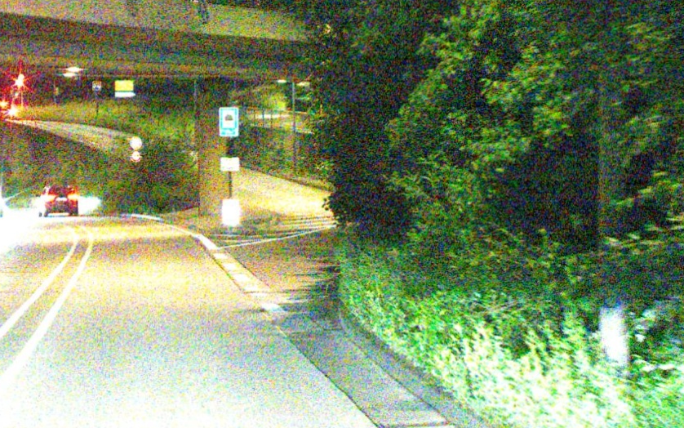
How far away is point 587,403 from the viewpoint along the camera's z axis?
14736 mm

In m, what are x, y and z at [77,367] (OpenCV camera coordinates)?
(-2.58, 1.48, 27.16)

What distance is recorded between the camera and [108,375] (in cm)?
2592

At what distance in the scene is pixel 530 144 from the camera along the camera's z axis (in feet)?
71.7

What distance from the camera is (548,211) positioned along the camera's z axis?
73.1ft

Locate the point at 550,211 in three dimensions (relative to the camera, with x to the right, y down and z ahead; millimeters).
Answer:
(1658, -17, 22391)

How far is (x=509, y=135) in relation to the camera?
2202 centimetres

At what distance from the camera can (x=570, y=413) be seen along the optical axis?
16.7 metres

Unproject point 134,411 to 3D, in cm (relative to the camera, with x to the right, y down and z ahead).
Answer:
(-162, 153, 2173)

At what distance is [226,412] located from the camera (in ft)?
71.3

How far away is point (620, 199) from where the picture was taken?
68.4ft

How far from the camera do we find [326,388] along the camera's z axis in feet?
79.5
